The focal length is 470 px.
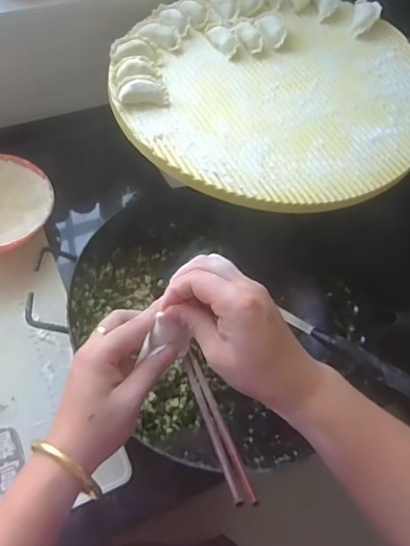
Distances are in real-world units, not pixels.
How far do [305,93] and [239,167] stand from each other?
0.153 m

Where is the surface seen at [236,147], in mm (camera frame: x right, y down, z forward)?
(35, -145, 527)

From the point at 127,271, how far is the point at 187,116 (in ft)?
0.712

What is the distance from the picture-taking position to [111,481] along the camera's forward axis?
52.1cm

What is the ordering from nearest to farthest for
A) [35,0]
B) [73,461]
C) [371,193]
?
[73,461] < [371,193] < [35,0]

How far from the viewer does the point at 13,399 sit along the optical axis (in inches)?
21.77

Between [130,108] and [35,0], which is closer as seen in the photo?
[130,108]

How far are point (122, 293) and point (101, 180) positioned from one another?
0.483 m

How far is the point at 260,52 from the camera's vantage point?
0.605 metres

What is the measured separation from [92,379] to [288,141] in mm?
356

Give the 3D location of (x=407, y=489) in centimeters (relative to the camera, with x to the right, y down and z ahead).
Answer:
(12.1, 13.0, 33.4)

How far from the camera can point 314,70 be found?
59.9 centimetres

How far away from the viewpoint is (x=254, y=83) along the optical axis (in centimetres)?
58.2

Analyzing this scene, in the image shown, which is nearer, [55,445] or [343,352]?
[55,445]

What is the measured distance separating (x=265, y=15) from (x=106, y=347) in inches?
20.18

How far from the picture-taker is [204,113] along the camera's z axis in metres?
0.546

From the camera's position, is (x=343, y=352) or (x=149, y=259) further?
(x=149, y=259)

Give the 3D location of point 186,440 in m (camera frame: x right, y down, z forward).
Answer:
(-0.024, 0.177, 0.539)

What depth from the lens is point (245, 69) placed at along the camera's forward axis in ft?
1.951

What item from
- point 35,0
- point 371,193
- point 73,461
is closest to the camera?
point 73,461

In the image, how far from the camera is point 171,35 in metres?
0.594

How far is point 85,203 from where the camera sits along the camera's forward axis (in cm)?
102.3

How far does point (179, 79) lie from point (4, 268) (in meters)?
0.350
